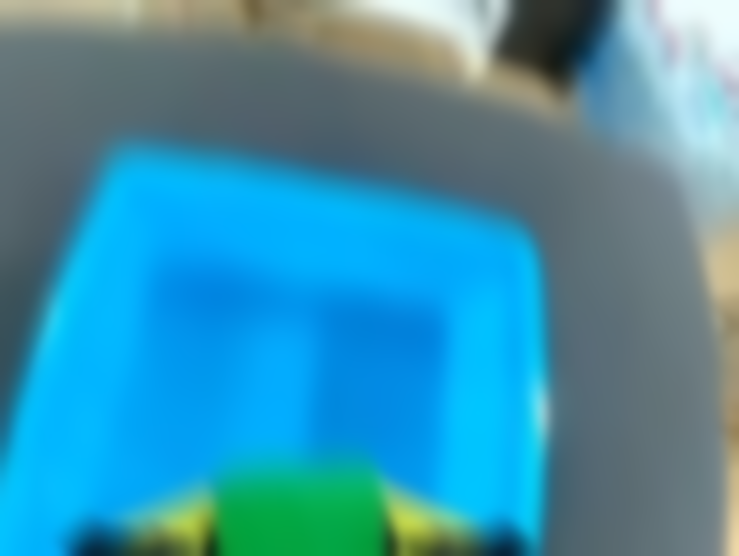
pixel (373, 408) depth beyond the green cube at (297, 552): 13 cm
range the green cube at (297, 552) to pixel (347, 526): 1 cm
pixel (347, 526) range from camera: 9 cm
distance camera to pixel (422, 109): 31 cm
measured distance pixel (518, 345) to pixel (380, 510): 10 cm
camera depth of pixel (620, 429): 25 cm
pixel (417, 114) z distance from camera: 31 cm
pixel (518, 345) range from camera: 18 cm
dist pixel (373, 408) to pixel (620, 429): 15 cm
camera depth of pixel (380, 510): 9 cm
